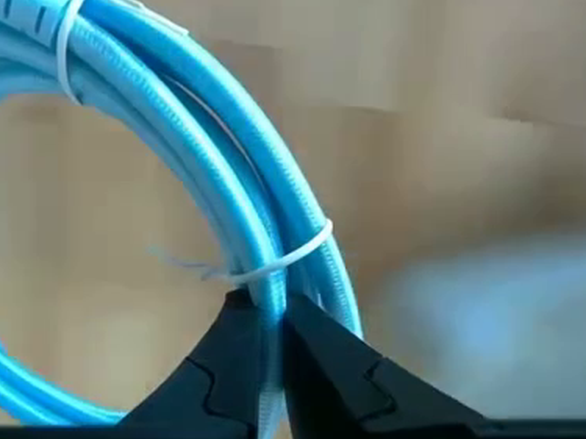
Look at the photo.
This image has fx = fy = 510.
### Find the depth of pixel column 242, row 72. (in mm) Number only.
191

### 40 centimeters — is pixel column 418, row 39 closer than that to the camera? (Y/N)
Y

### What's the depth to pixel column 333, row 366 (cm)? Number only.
7.5

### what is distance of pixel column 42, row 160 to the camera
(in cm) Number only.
18.5

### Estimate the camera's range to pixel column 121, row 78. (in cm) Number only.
8.7

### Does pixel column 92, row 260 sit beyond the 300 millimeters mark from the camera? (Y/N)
N

